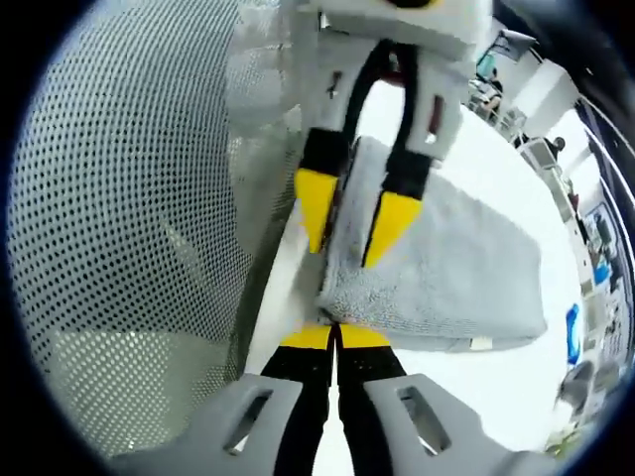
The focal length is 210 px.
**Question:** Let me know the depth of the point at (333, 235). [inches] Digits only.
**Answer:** 6.0

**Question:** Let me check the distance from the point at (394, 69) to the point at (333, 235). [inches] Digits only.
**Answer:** 4.7

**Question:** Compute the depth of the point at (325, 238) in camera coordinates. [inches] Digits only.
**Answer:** 5.6

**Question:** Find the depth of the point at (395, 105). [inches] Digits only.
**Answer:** 12.6

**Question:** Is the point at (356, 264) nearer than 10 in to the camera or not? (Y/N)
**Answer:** Y

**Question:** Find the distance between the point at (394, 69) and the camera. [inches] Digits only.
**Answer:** 3.7

